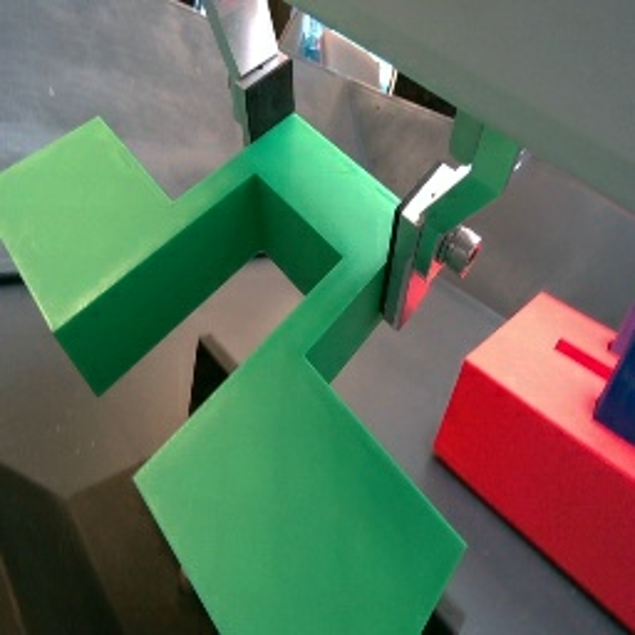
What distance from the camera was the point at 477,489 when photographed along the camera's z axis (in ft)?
0.720

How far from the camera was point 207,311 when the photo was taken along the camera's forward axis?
28.6 cm

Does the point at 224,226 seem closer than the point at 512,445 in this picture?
Yes

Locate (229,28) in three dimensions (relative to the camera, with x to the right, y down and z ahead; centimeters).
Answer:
(-2.6, -7.0, 12.4)

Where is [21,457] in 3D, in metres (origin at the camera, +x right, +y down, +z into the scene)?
(-0.119, 0.043, 0.158)

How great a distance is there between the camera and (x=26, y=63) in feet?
0.888

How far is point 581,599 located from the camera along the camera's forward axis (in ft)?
0.622

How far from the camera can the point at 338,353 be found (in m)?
0.115

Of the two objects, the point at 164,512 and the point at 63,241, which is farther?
the point at 63,241

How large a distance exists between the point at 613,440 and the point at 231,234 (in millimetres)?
203

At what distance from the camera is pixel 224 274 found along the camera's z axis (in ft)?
0.459

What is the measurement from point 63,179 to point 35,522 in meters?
0.080

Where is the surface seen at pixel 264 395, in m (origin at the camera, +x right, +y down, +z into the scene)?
(-0.011, 0.014, 0.092)

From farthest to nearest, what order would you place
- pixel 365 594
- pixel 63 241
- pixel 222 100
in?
pixel 222 100 > pixel 63 241 > pixel 365 594

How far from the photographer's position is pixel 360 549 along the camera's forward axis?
0.078 metres

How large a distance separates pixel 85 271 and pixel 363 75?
1.748 metres

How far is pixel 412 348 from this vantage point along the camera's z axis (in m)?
0.341

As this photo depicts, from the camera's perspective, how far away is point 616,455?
0.184m

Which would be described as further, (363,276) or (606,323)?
(606,323)

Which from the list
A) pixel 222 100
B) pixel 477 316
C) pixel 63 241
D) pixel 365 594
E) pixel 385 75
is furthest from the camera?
pixel 385 75

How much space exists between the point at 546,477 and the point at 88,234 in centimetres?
21.9

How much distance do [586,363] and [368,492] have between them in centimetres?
28.4

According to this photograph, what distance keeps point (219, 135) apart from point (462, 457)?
31.0cm
